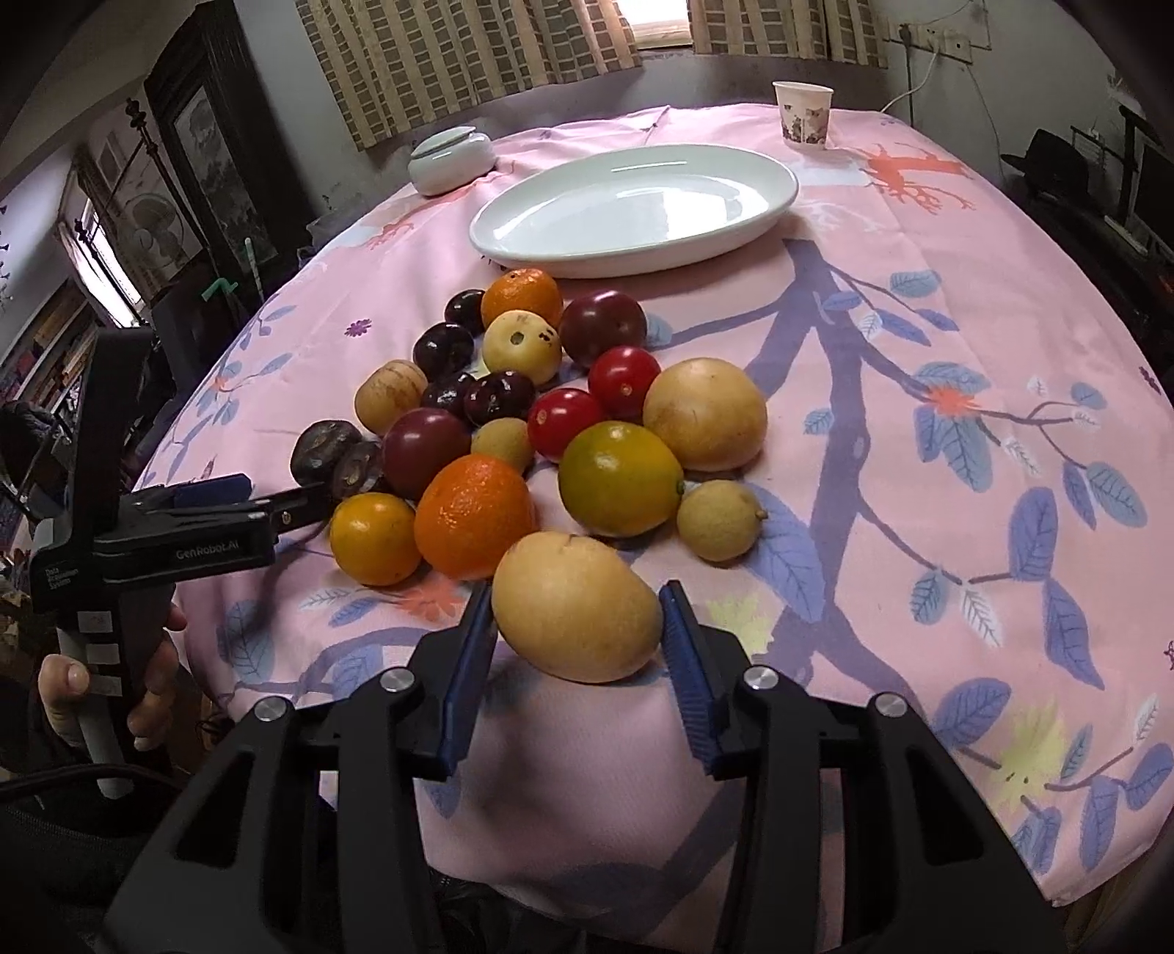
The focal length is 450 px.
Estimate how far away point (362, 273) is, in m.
0.417
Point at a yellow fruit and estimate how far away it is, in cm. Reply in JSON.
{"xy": [621, 481], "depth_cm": 14.1}
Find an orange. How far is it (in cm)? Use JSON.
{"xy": [475, 508], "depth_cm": 14.3}
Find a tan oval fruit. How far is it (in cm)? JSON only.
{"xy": [572, 610], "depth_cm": 10.1}
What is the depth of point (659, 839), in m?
0.083
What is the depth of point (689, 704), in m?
0.082
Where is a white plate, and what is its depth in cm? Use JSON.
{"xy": [617, 213], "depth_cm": 32.4}
